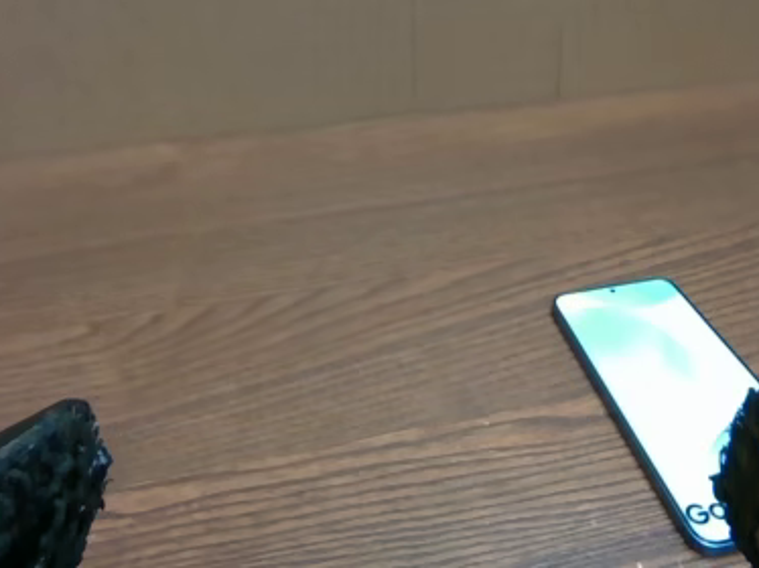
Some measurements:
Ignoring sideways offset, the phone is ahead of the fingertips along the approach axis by 17.6 centimeters.
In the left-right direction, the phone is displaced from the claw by 12.0 centimeters right.
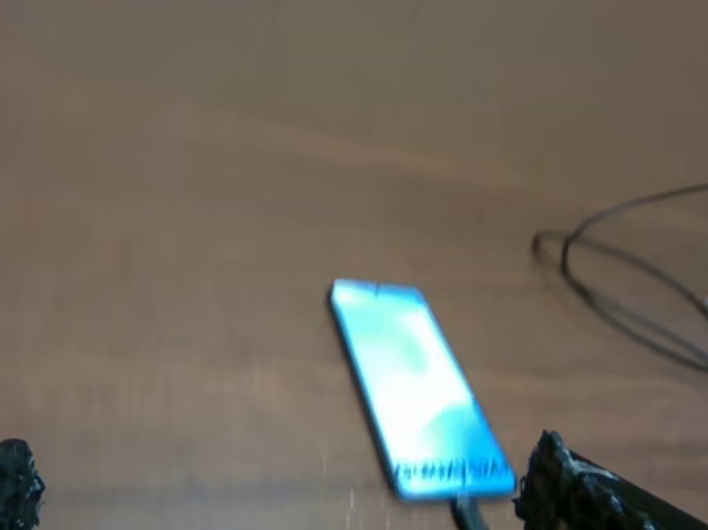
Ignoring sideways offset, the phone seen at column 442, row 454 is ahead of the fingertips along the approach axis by 13.7 centimeters.
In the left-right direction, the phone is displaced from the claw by 8.2 centimeters right.
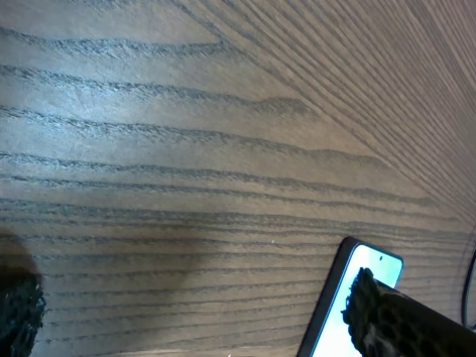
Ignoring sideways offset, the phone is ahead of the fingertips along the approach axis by 5.9 centimeters.
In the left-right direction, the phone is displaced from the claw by 7.6 centimeters right.
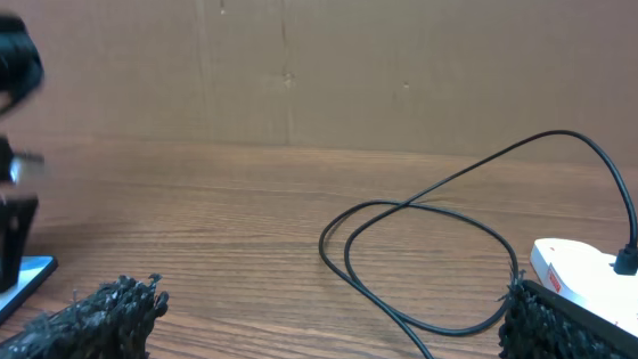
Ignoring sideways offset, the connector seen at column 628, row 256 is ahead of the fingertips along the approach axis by 15.9 centimeters.
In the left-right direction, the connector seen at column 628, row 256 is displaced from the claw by 22.9 centimeters right.
